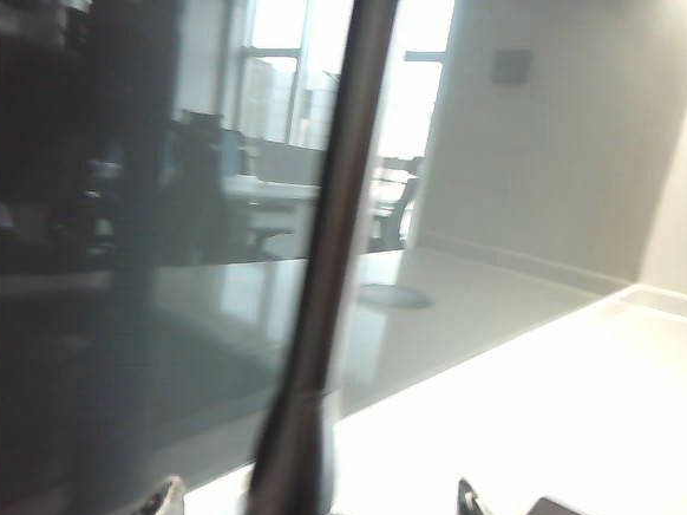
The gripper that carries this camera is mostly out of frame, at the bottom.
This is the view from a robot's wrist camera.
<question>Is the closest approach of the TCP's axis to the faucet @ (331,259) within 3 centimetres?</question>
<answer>Yes.</answer>
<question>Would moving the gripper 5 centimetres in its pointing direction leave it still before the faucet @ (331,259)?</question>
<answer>Yes.</answer>
